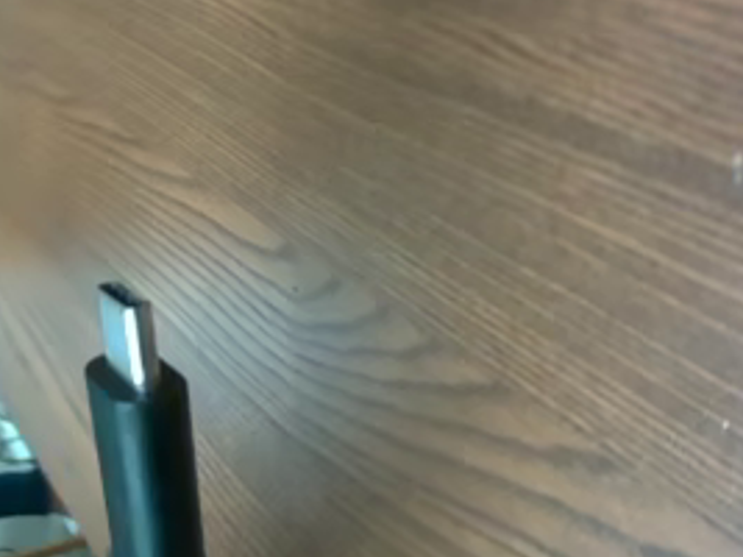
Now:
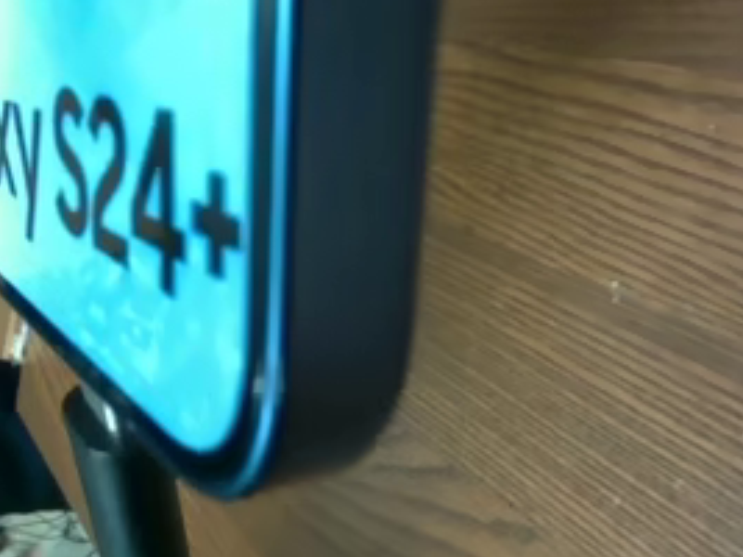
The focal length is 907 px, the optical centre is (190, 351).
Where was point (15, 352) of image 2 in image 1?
out of view
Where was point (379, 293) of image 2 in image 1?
moved
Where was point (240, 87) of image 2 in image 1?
moved
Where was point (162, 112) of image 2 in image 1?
moved
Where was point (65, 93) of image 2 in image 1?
moved
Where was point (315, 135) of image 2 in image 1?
moved
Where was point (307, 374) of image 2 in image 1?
moved
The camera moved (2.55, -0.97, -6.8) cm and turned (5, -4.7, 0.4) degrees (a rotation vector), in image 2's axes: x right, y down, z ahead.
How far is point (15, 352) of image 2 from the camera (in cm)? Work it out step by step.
Match in image 1: out of view, so can't triangulate
Depth by eye: about 92.5 cm
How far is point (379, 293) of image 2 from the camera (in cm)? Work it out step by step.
Match in image 1: it moved, so can't triangulate
Depth by eye: about 3.8 cm
